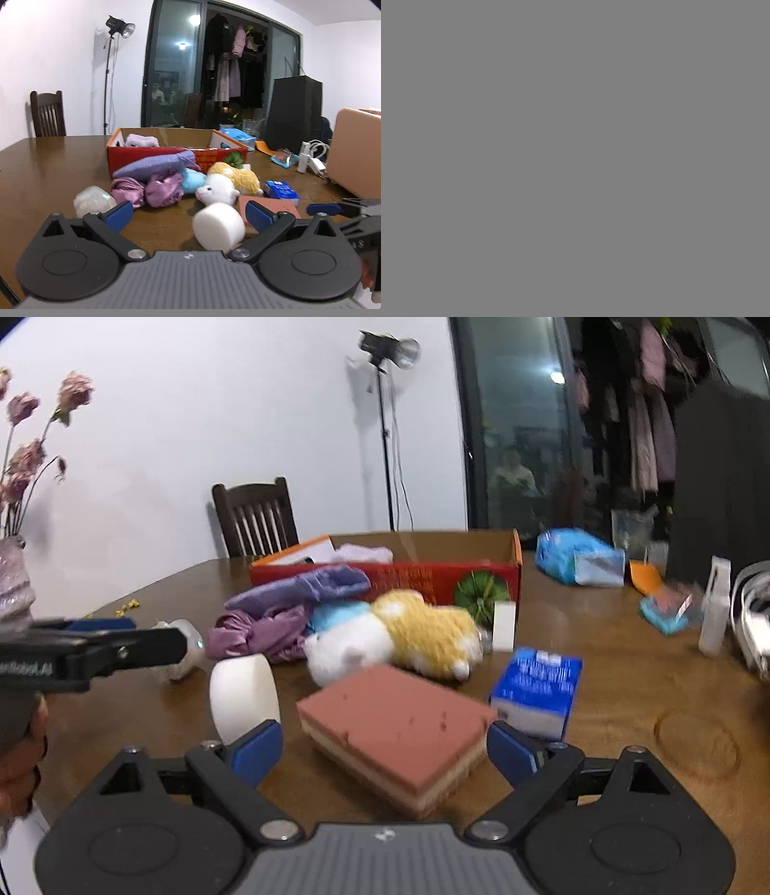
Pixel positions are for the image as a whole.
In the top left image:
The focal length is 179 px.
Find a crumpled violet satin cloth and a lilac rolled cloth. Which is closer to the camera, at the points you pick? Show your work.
Crumpled violet satin cloth: pixel (152, 190), depth ≈ 27.1 cm
Lilac rolled cloth: pixel (142, 140), depth ≈ 52.9 cm
Comparison: 27.1 < 52.9
Closer to the camera: crumpled violet satin cloth
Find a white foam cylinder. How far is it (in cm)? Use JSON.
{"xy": [217, 226], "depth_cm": 18.1}
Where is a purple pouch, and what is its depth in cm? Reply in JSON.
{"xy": [154, 165], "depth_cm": 28.3}
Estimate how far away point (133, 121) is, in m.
1.91
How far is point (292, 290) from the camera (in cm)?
3.4
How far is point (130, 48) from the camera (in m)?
1.61
